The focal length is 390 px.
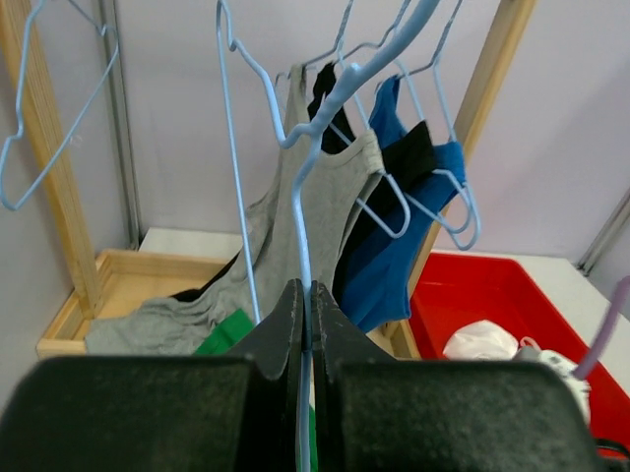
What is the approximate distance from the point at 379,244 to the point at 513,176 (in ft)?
2.004

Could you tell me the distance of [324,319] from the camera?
3.94 inches

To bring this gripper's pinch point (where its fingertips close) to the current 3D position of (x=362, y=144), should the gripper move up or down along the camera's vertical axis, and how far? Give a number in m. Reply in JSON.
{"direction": "up", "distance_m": 0.111}

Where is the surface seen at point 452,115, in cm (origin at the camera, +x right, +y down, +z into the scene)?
(28.5, -26.0, 80.0)

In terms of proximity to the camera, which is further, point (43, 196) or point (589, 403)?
point (589, 403)

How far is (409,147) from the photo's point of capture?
382 millimetres

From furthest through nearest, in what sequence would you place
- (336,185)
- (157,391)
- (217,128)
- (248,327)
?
(217,128) > (248,327) > (336,185) > (157,391)

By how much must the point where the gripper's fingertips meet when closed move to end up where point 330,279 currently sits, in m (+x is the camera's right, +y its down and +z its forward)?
(0.019, 0.030, 0.320)

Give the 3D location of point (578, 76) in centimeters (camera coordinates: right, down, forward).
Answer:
(53.6, -33.5, 77.6)

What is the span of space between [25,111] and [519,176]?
3.079 ft

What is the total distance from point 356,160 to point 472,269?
1.920 feet

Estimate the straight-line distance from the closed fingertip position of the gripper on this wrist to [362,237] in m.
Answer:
0.325

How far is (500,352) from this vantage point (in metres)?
0.662

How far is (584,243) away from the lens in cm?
104.7

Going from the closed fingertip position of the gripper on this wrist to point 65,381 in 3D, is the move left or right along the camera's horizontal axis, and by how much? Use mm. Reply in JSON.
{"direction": "left", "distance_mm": 19}

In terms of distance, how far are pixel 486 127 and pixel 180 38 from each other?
25.07 inches

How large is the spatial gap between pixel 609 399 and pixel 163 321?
2.371 ft

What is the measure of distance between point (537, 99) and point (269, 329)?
35.81 inches

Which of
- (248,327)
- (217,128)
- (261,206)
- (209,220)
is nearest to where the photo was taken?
(248,327)

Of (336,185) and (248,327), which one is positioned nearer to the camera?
(336,185)

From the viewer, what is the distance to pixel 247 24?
67.0 centimetres

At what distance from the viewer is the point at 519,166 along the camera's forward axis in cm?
88.7

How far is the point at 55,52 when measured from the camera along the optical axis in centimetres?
51.0

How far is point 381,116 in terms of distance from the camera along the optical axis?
548 millimetres

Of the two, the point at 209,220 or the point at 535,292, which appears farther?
the point at 209,220

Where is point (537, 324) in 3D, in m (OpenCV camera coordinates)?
(0.446, 0.172, 0.766)

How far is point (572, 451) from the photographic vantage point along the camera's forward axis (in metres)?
0.029
